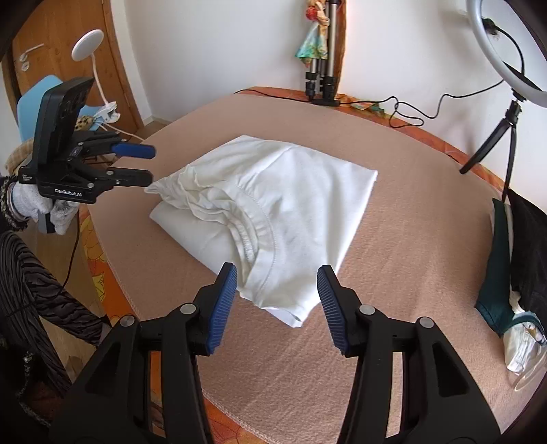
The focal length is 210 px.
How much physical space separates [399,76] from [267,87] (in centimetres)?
41.4

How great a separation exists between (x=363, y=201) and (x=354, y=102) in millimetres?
339

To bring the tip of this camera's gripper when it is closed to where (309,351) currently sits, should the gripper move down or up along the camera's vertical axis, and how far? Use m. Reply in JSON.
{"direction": "down", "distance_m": 0.079}

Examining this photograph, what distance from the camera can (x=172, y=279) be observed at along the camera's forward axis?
195mm

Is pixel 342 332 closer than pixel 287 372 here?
Yes

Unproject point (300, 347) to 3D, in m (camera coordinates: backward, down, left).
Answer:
(-0.154, 0.113, -0.023)

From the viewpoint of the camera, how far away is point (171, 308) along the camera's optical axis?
175 mm

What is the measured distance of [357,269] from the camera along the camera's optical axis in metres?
0.196

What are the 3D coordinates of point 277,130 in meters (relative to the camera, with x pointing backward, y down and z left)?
(-0.370, -0.158, -0.006)

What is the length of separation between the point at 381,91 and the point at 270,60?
348 millimetres

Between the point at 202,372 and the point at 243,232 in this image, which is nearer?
the point at 202,372

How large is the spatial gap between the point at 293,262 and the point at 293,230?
0.113ft

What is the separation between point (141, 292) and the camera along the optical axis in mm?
184

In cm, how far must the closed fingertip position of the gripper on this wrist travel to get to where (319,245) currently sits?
7.3

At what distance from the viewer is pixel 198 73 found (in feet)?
2.439

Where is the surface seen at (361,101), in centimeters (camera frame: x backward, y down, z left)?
(-41.1, -26.8, -20.4)

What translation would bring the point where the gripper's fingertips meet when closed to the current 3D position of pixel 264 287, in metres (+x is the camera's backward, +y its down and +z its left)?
(-0.038, 0.022, 0.009)

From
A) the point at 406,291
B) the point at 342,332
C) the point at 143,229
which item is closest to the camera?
the point at 342,332

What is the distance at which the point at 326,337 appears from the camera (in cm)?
15.7

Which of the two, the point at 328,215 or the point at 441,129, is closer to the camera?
the point at 328,215

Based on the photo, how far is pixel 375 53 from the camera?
1.111ft

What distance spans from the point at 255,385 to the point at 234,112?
1.655 feet

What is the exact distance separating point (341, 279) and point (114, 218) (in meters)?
0.316

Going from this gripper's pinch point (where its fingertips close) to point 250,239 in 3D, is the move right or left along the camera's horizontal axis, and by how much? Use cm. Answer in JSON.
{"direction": "left", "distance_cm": 2.3}

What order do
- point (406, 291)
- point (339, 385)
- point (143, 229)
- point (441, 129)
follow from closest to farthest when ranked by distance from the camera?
point (339, 385)
point (406, 291)
point (143, 229)
point (441, 129)

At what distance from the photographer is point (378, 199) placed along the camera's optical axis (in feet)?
0.830

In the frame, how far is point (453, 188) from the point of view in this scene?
25.8cm
